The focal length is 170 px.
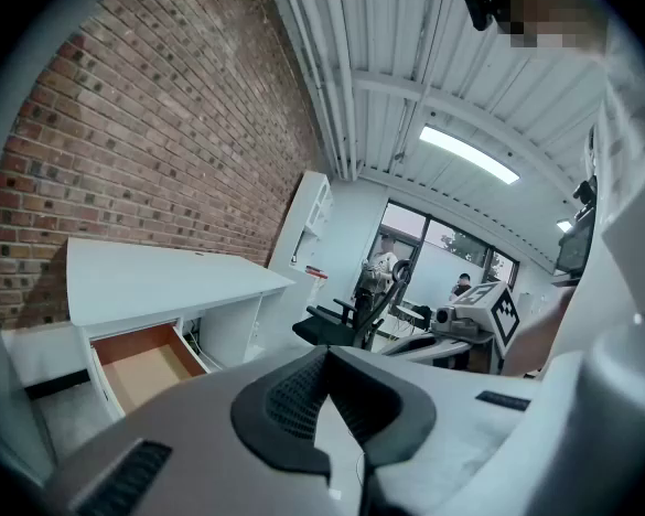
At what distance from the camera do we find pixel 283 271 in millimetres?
1908

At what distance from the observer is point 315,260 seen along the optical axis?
311.6cm

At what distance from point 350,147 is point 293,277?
6.210 ft

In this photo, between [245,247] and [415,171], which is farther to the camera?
[415,171]

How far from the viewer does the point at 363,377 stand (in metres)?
0.065

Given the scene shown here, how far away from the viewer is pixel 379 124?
1857 millimetres

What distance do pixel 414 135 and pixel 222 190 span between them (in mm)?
2356

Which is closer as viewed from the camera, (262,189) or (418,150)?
(262,189)

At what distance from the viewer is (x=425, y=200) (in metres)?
2.776

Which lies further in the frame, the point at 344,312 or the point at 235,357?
the point at 344,312

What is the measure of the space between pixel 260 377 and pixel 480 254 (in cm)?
451.5

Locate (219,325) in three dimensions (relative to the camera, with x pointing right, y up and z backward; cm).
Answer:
(-71.8, -46.7, -100.8)

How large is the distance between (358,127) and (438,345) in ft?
9.006

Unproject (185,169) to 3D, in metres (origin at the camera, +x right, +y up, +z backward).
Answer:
(-0.758, 0.499, -0.719)

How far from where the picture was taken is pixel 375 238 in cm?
311.7

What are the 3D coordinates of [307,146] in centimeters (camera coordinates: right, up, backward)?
(-19.2, 136.3, -182.0)

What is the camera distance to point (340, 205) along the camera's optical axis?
3117 millimetres

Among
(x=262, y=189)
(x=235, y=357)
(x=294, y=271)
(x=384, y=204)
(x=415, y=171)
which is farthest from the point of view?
(x=384, y=204)

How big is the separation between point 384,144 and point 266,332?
2.942m

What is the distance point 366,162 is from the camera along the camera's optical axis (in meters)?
2.891

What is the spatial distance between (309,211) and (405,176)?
2181 mm

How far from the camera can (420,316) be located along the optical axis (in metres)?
2.469

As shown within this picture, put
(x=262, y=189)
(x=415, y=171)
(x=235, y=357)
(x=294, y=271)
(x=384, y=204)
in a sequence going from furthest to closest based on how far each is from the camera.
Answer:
(x=384, y=204), (x=415, y=171), (x=294, y=271), (x=262, y=189), (x=235, y=357)
